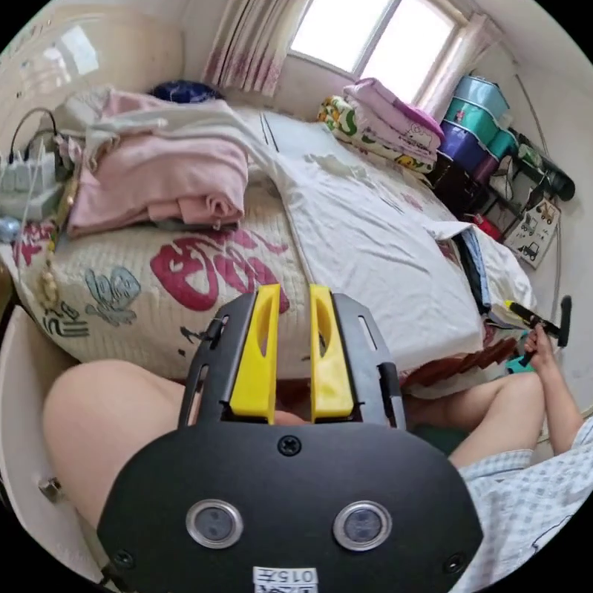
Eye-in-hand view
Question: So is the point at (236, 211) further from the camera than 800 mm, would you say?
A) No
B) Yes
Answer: A) No

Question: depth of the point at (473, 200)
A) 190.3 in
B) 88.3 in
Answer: B) 88.3 in

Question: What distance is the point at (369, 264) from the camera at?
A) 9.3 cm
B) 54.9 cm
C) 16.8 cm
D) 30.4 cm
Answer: B) 54.9 cm

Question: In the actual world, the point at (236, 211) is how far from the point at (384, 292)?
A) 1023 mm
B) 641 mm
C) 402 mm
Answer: C) 402 mm

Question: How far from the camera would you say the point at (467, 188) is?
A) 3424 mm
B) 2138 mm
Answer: B) 2138 mm

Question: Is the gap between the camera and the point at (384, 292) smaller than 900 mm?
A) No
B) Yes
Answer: B) Yes

